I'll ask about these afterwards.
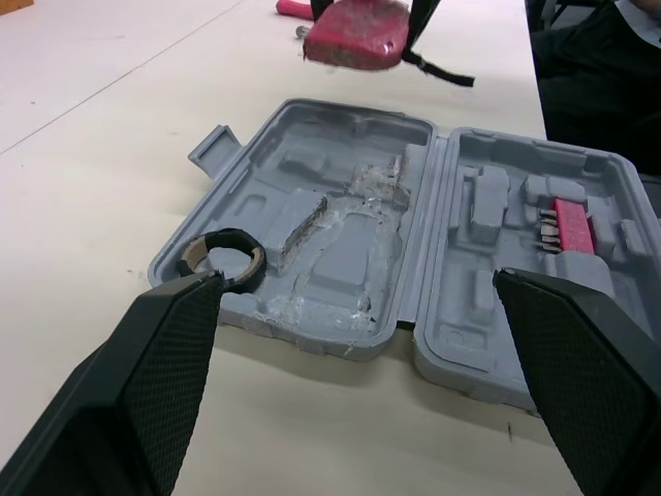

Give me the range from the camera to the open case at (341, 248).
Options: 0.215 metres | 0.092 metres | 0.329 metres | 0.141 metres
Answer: 0.215 metres
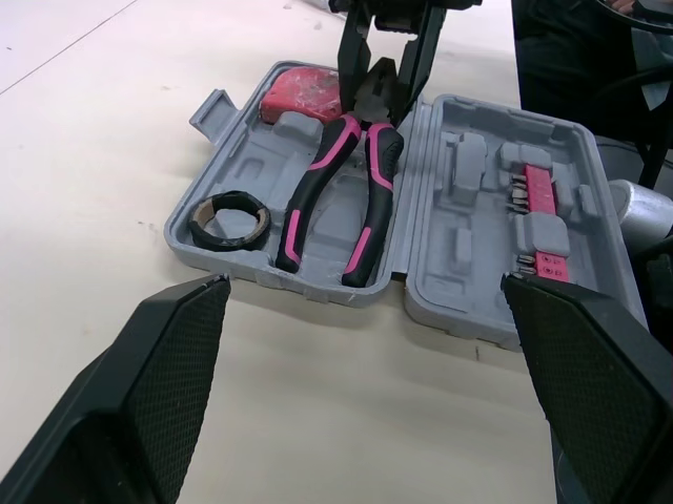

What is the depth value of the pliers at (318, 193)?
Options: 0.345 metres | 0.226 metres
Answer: 0.226 metres
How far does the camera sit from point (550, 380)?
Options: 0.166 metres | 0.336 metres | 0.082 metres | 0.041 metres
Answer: 0.082 metres
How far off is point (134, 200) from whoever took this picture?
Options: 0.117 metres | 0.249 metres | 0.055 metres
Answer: 0.249 metres
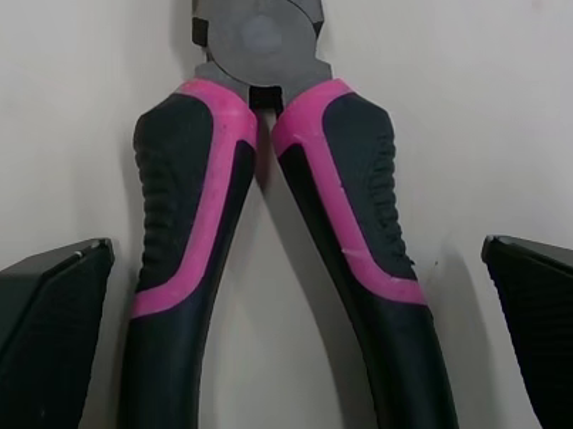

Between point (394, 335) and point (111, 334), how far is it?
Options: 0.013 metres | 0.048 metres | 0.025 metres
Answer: 0.048 metres
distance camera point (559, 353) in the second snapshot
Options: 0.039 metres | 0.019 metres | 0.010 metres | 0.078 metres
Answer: 0.078 metres
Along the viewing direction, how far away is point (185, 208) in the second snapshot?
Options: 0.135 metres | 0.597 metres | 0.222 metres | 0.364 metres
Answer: 0.222 metres
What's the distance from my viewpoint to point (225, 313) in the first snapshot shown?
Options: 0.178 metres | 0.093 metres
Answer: 0.178 metres
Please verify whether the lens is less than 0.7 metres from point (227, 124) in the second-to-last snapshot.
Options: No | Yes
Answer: Yes
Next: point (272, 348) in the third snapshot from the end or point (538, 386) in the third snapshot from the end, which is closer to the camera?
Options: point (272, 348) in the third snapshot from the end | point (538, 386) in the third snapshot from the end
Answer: point (538, 386) in the third snapshot from the end
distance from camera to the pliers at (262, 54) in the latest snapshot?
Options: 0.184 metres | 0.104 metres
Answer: 0.104 metres
